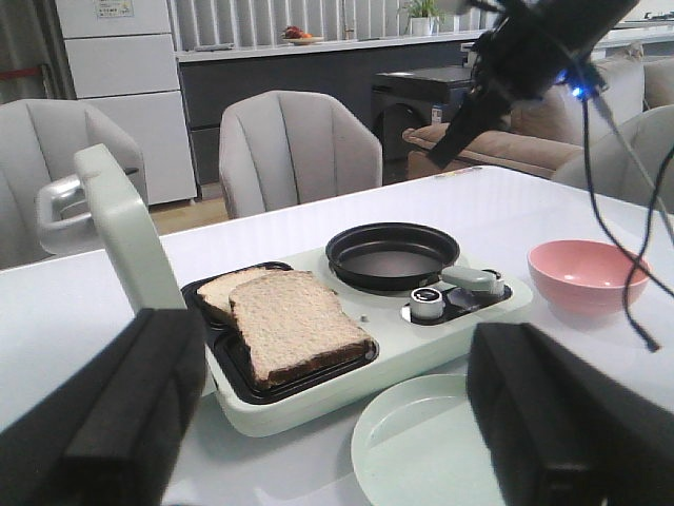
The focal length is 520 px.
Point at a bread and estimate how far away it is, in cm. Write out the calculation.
Position in the image: (296, 329)
Endpoints: (242, 339), (340, 306)
Span in the image = √((340 − 242)² + (339 − 306)²) = 103 px
Physical span ≈ 9.9 cm
Depth = focal length × physical span ÷ span in the image = 520 × 9.9 ÷ 103 = 50.0 cm
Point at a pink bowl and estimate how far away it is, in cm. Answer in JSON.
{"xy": [579, 274], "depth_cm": 67.1}
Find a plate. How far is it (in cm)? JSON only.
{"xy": [419, 452], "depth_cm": 43.2}
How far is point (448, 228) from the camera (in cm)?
89.5
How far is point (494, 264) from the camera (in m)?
0.759
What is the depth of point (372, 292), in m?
0.578
